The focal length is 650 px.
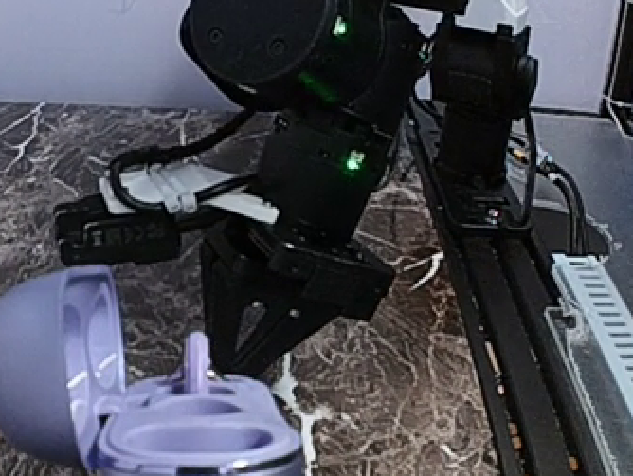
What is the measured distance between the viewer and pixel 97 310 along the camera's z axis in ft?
0.327

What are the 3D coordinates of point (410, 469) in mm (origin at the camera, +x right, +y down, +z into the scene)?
(49, 113, 308)

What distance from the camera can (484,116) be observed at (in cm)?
52.6

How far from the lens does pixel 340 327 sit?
1.313ft

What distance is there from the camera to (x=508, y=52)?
0.478m

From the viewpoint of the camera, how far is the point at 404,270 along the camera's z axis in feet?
1.502

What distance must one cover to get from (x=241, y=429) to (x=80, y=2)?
74.4cm

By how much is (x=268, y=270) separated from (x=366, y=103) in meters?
0.085

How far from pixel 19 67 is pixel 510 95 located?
598mm

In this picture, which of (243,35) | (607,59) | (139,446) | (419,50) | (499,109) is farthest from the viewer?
(607,59)

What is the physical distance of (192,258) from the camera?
0.448 metres

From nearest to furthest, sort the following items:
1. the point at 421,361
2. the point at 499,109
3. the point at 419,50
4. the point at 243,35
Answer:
the point at 243,35 → the point at 419,50 → the point at 421,361 → the point at 499,109

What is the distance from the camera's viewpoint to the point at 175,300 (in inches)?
16.06

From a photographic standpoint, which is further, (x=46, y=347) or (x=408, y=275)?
(x=408, y=275)

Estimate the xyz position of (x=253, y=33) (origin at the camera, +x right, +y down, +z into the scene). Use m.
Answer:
(-0.021, -0.070, 0.216)

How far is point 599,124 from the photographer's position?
750 mm

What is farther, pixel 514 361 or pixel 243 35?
pixel 514 361

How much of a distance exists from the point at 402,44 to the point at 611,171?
1.472 feet

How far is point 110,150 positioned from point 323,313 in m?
0.363

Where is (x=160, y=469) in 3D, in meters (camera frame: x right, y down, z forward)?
(-0.017, 0.027, 0.071)

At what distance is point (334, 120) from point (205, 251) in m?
0.094

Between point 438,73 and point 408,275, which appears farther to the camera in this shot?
point 438,73

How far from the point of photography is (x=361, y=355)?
37.9 cm
